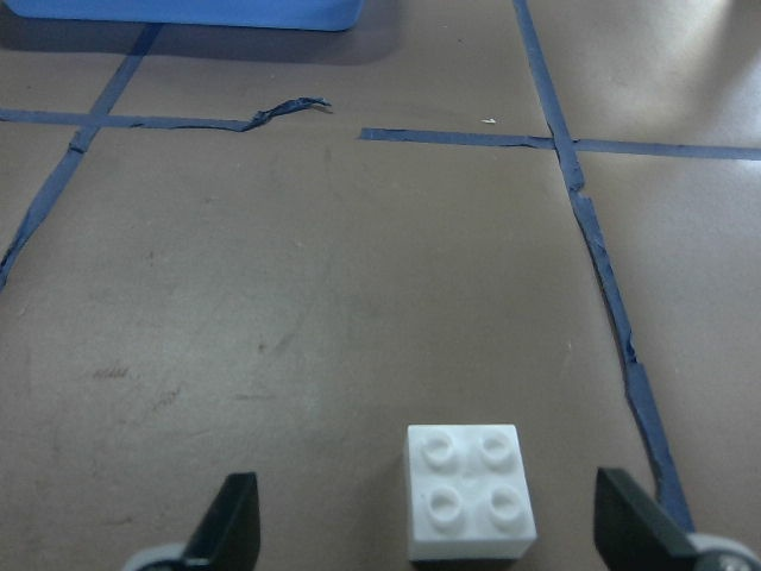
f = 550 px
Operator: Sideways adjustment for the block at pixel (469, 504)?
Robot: Right: 1.0 cm.
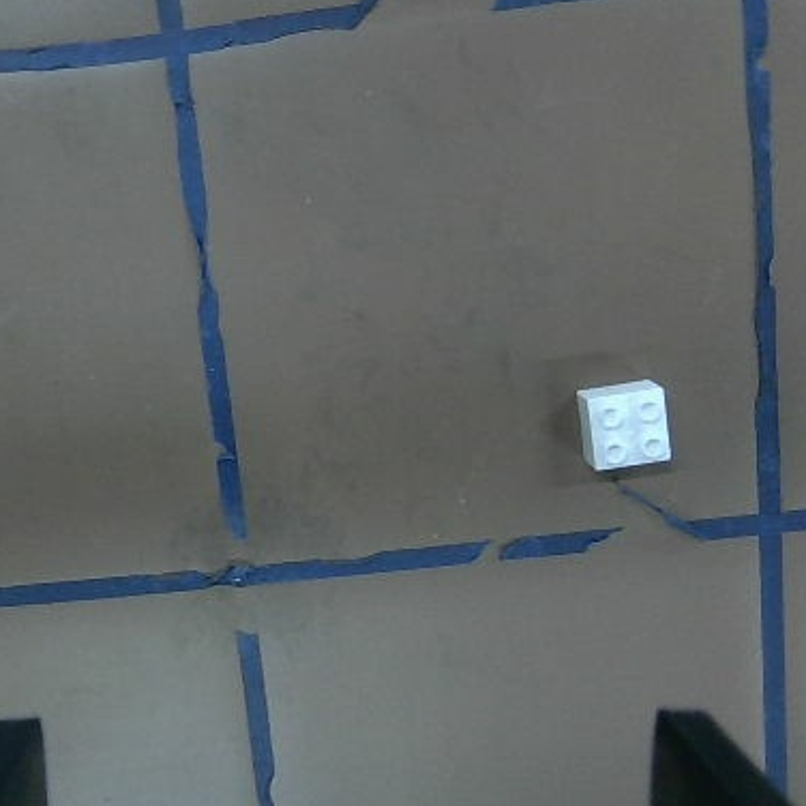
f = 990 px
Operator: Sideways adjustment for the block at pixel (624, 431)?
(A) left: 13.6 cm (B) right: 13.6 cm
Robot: B
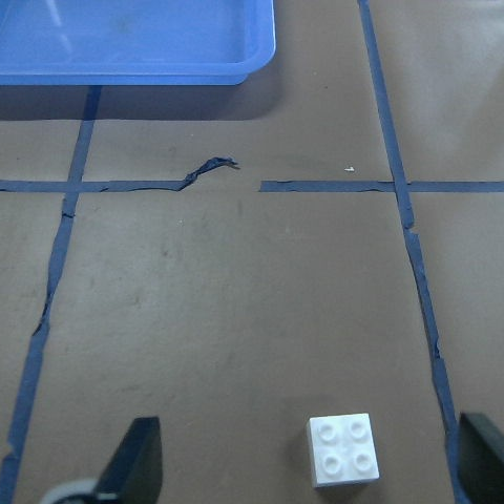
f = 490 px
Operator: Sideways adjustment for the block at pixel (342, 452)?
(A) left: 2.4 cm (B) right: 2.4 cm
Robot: B
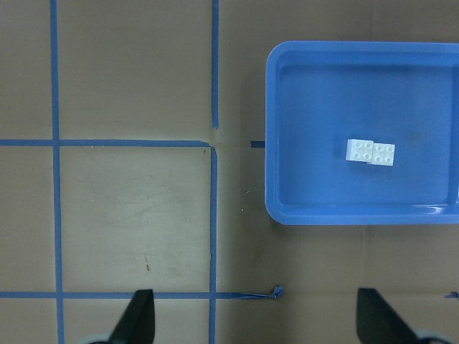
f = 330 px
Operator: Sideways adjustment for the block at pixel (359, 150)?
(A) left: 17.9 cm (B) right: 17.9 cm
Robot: B
